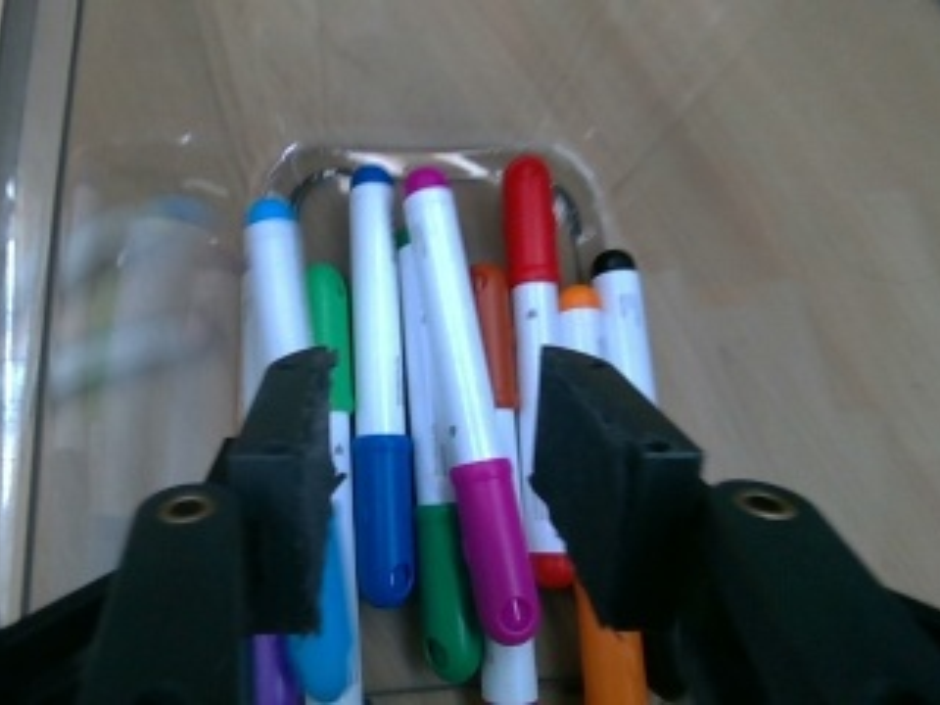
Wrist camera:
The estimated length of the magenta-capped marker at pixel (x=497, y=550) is 0.047 metres.
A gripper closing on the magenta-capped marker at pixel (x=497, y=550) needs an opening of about 0.015 metres.
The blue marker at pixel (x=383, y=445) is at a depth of 0.179 metres.
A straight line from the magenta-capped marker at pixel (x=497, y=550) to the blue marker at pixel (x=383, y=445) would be 0.042 metres long.
